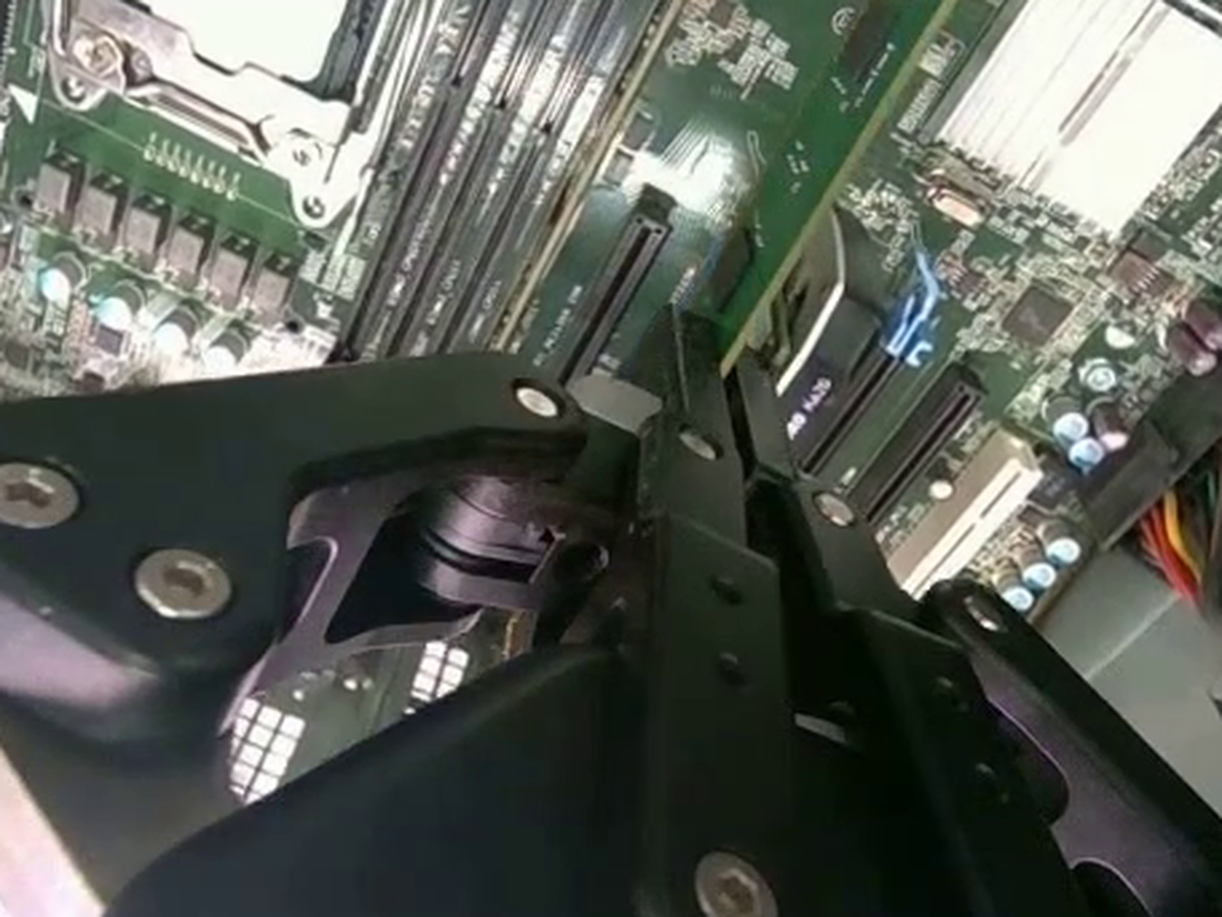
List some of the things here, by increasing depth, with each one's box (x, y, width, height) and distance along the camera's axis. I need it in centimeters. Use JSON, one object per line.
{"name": "black expansion slot", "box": [557, 188, 118, 193], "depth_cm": 23.6}
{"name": "black memory slot", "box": [850, 362, 133, 164], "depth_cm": 24.0}
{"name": "black memory slot", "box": [793, 346, 110, 129], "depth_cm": 25.7}

